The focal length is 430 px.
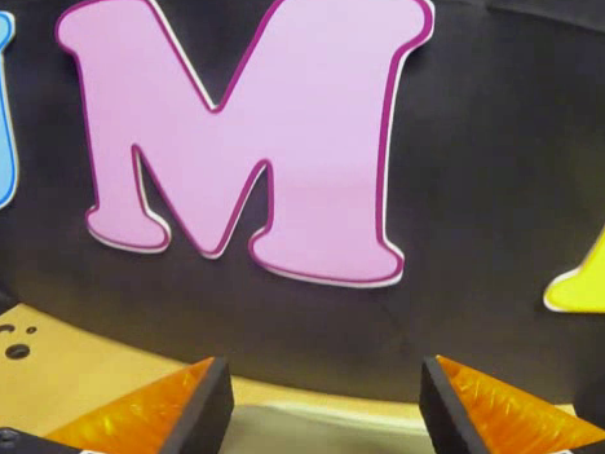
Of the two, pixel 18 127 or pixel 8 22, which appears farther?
pixel 18 127

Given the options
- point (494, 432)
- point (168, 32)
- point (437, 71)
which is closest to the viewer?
point (494, 432)

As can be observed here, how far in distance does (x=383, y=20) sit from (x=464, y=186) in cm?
16.6

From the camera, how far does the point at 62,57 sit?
34.4cm

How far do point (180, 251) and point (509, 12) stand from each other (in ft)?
1.34

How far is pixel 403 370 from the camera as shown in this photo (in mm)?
480

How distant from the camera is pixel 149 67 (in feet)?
1.08

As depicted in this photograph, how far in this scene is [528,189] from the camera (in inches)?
12.21

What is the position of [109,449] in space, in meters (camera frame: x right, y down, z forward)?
(-0.050, 0.065, 0.083)

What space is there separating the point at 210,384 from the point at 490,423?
0.295 feet

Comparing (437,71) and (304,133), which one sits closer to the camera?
(437,71)

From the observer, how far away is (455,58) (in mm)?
270

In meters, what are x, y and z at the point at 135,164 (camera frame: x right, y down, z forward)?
(-0.169, -0.067, 0.389)

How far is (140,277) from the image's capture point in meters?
0.49

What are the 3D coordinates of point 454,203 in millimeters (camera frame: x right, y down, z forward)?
(128, -21, 335)

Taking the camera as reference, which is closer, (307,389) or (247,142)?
(247,142)

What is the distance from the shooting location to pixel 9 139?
1.327 ft

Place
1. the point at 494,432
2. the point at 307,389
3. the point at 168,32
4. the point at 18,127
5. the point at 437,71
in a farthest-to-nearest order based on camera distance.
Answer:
1. the point at 307,389
2. the point at 18,127
3. the point at 168,32
4. the point at 437,71
5. the point at 494,432

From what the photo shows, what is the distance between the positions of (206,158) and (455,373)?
0.30m

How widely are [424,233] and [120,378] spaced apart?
579 millimetres

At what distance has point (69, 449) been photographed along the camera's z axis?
0.237 ft

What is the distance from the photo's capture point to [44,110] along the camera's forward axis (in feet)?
1.26

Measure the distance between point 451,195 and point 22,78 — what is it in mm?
479
